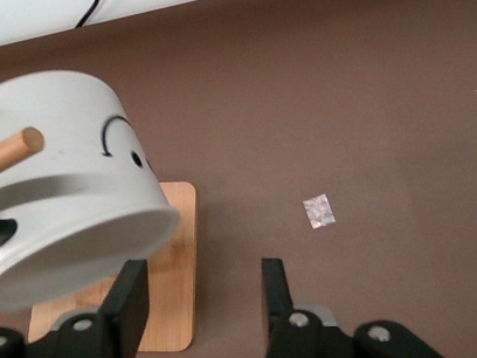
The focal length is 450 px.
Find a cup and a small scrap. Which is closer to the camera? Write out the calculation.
Cup: at (66, 178), depth ≈ 19.6 cm
Small scrap: at (319, 211), depth ≈ 45.7 cm
Compare the depths: 19.6 < 45.7
Closer to the camera: cup
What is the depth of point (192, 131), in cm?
50.1
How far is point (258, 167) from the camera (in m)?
0.479
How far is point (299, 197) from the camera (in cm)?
46.4
